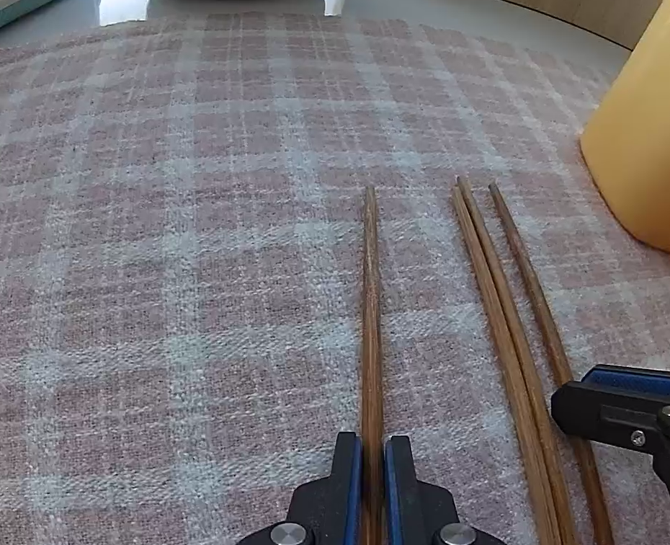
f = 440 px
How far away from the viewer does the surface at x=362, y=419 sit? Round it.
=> Estimated at 13 cm.
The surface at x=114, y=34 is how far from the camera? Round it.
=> Close to 22 cm.
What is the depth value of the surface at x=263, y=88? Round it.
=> 20 cm, roughly.
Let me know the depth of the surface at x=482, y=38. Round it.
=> Depth: 30 cm.
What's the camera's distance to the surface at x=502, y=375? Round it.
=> About 14 cm from the camera.
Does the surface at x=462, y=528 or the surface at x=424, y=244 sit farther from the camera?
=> The surface at x=424, y=244 sits farther back.
